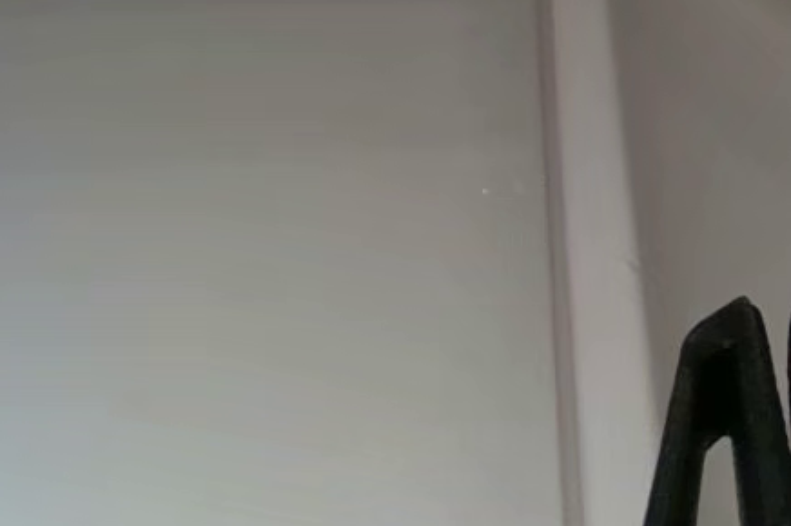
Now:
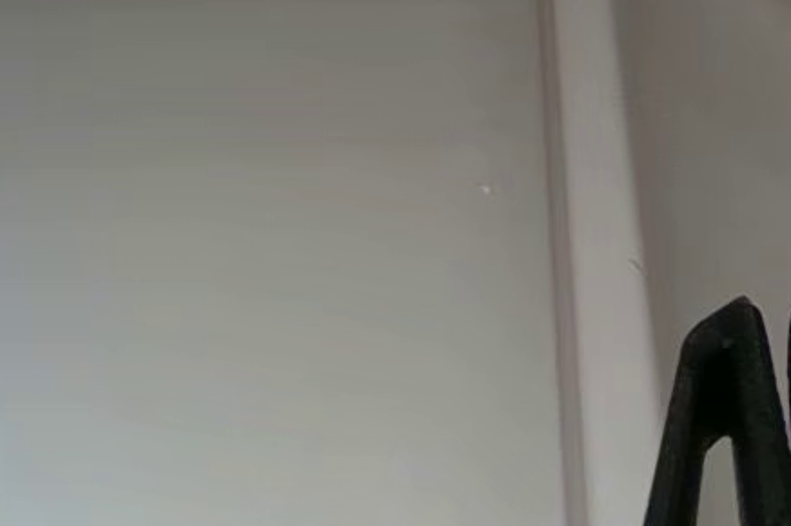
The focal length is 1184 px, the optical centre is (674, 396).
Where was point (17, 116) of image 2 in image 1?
[16, 119]
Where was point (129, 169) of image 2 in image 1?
[128, 171]
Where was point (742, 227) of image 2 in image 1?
[740, 229]
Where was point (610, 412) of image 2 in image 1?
[605, 413]
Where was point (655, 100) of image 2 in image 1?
[653, 102]
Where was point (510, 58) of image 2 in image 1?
[508, 61]
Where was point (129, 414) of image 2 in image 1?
[127, 416]
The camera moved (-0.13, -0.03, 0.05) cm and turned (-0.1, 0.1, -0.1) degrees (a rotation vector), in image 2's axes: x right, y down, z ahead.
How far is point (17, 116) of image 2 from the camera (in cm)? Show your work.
In image 1: (16, 119)
Lens distortion: small
With the camera's turn undone = (16, 119) rotated by (0.1, -0.1, 0.1) degrees = (14, 115)
Parallax in x = 14 - 17 = -3 px, too small to triangulate
Depth ~ 39.1 cm
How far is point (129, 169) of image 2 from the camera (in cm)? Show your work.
In image 1: (128, 171)
Lens distortion: small
With the camera's turn undone = (128, 171) rotated by (0.1, -0.1, 0.1) degrees = (126, 168)
Parallax in x = 126 - 129 = -3 px, too small to triangulate
Depth ~ 37.6 cm
